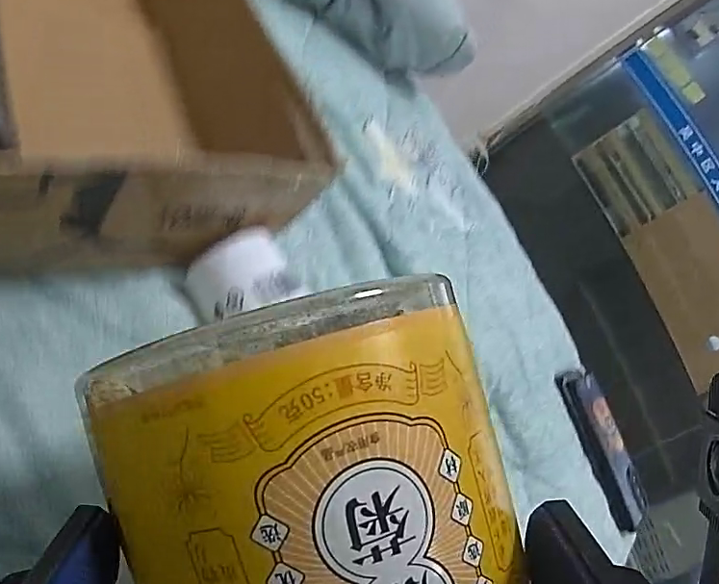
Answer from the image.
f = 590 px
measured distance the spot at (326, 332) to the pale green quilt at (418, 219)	40.9 centimetres
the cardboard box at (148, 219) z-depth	21.5 centimetres
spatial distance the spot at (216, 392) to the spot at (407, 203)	41.7 centimetres
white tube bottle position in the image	(240, 272)
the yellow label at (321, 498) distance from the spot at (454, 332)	3.9 centimetres
